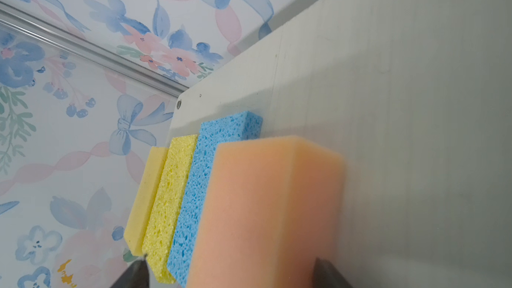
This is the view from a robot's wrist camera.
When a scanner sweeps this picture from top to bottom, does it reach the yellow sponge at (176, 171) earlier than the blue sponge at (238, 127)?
No
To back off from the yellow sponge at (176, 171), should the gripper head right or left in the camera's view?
Right
